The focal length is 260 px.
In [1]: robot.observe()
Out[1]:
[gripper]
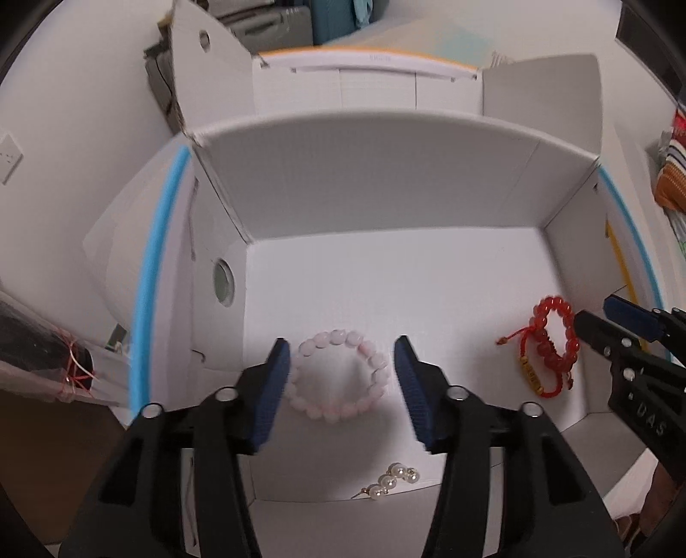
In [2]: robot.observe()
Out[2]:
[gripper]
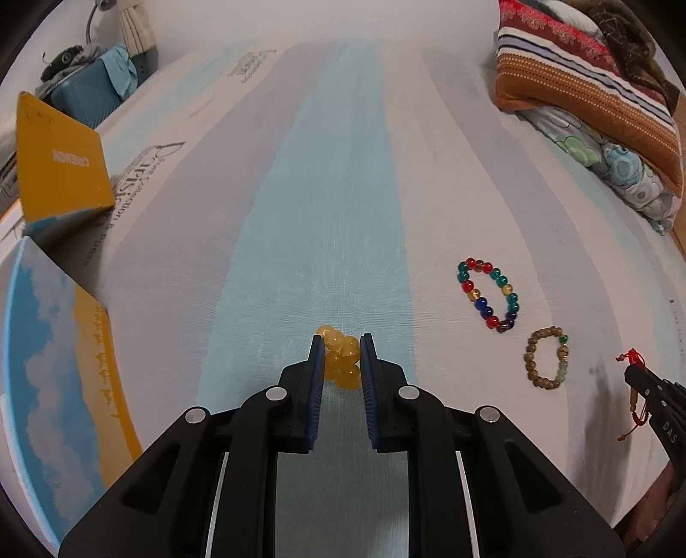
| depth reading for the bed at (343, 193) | 26.2 cm |
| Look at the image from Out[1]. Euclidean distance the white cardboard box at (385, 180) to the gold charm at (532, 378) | 20.5 cm |
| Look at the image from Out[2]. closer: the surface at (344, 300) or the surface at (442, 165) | The surface at (344, 300) |
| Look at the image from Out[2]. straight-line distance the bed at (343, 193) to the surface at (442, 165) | 15.7 cm |
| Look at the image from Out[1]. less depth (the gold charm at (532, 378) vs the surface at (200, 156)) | The surface at (200, 156) |
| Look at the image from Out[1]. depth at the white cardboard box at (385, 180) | 17.7 cm |
